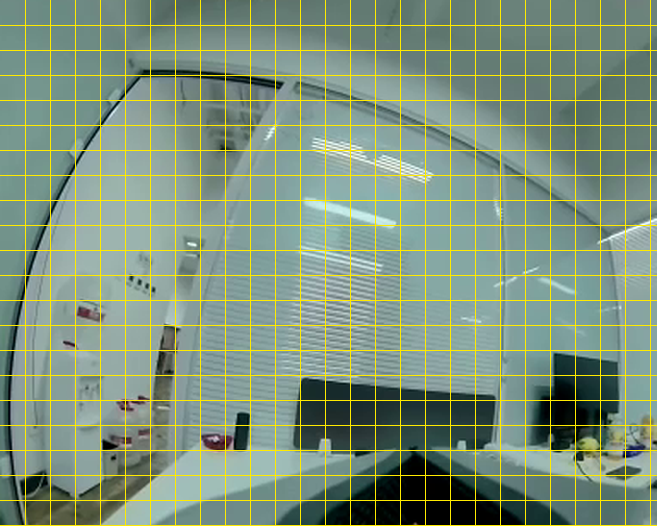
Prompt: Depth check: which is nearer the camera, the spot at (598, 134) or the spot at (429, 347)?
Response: the spot at (429, 347)

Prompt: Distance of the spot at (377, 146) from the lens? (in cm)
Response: approx. 122 cm

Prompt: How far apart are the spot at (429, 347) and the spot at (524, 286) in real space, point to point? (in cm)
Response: approx. 66 cm

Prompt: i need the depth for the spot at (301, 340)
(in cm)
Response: approx. 87 cm

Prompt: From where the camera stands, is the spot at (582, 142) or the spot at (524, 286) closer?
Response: the spot at (524, 286)

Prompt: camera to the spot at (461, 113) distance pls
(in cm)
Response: approx. 143 cm

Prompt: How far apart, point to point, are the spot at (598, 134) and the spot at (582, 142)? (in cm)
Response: approx. 18 cm

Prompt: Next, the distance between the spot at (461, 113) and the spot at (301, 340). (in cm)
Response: approx. 161 cm

